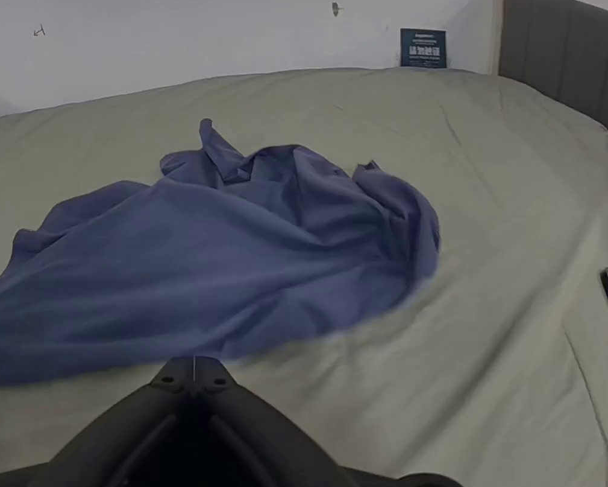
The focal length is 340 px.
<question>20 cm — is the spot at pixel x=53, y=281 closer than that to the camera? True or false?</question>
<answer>False.</answer>
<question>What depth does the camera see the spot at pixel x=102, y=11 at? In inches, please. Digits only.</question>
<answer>29.8</answer>
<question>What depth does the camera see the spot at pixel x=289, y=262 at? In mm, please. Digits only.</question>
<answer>332</answer>
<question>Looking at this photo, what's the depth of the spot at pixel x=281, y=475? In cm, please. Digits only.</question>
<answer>5.9</answer>
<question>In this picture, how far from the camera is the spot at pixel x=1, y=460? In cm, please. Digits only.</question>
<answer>16.3</answer>
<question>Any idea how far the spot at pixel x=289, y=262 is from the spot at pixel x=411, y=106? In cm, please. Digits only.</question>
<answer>54.0</answer>
